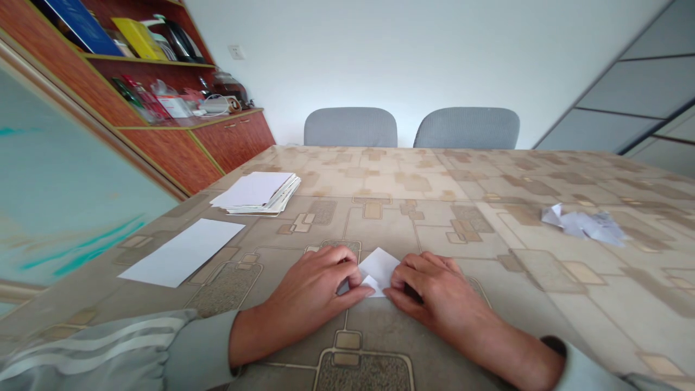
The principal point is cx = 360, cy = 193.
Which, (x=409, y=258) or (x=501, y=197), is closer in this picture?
(x=409, y=258)

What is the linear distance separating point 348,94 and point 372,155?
1375mm

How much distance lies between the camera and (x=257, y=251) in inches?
10.83

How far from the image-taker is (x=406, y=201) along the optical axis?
15.25 inches

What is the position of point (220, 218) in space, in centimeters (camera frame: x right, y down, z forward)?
(-27.9, 6.6, 34.1)

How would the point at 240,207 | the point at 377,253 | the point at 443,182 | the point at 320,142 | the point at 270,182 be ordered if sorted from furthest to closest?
the point at 320,142, the point at 443,182, the point at 270,182, the point at 240,207, the point at 377,253

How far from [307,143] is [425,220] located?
624mm

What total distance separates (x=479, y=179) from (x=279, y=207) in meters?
0.517

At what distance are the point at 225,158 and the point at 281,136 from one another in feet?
2.584

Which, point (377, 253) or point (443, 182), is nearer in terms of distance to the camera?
point (377, 253)

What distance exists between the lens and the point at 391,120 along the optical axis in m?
0.723

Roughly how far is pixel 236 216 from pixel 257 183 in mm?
99

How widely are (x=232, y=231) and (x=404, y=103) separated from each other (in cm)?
167.1

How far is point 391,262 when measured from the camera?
9.91 inches

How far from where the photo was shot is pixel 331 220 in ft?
1.100

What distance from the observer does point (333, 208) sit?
0.365 m

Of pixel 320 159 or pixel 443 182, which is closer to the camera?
pixel 443 182

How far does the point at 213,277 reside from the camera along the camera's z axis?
0.240m

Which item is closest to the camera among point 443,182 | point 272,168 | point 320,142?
point 443,182

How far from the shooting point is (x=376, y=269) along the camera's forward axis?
0.244 m

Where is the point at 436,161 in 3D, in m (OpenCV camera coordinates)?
(0.254, -0.142, 0.575)

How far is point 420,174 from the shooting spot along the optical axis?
0.495 meters

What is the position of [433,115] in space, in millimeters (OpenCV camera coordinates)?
(293, -419, 691)
